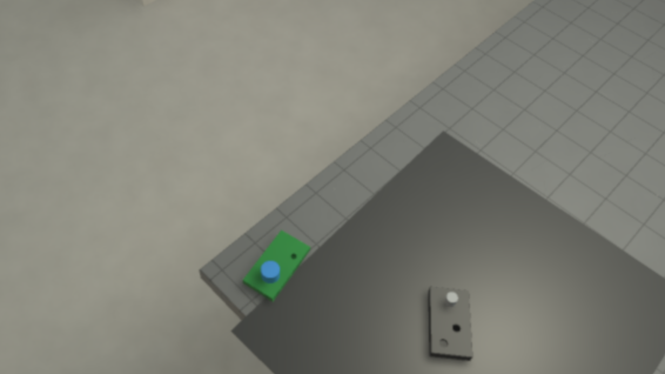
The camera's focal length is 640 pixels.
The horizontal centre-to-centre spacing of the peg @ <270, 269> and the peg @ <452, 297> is 22.9 cm.
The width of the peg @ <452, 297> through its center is 1.4 cm.
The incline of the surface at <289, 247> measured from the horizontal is 1 deg.
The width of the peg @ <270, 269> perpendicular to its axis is 2.4 cm.
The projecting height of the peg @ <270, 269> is 1.6 cm.
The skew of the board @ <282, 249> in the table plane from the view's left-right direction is 59 deg.
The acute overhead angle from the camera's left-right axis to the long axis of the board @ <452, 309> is 86 deg.
